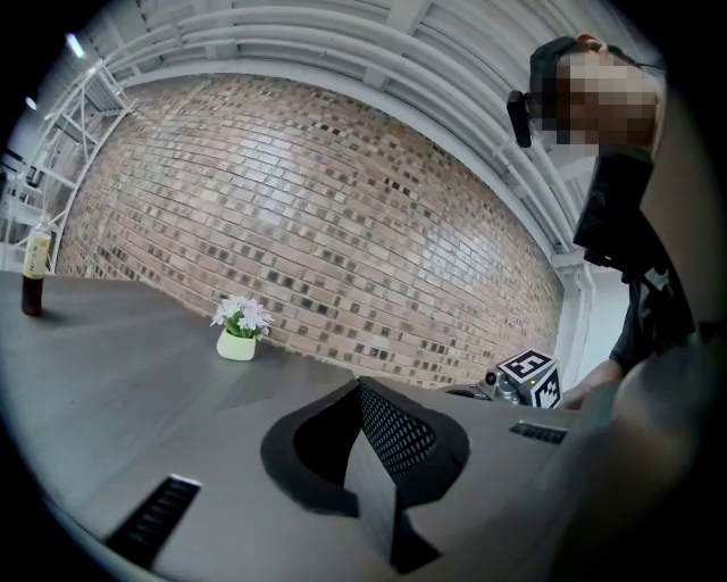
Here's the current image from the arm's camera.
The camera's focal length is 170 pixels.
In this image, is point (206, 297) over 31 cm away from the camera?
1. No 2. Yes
2
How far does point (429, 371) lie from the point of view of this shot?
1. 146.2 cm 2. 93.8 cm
2
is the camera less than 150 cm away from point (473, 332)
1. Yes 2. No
1
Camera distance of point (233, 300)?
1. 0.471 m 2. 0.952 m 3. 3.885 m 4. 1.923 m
1
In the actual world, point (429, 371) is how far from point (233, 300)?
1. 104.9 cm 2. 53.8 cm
1
